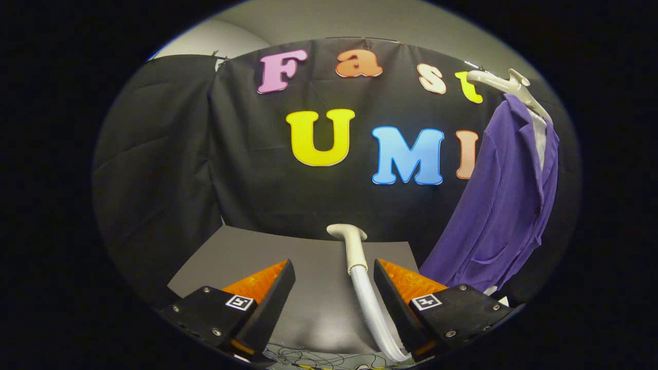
Relative to the camera, the grey table at [246, 252] sits at a depth of 334 millimetres.
The surface at [383, 148] and the whitish ribbed hose at [372, 308] are 717 millimetres apart.
Looking through the camera, the whitish ribbed hose at [372, 308] is about 157 millimetres away.
Of the pair the garment steamer at [354, 247] and the surface at [202, 202], the one farther out is the surface at [202, 202].
In the real scene, the grey table at [246, 252] and the garment steamer at [354, 247] are separated by 250 millimetres, point to point.
Going straight from the surface at [202, 202] to the surface at [265, 211] covers 359 millimetres.
The distance from the camera to the surface at [195, 180] comes out to 627 millimetres.
Measured from the camera, the surface at [265, 211] is 846 millimetres away.
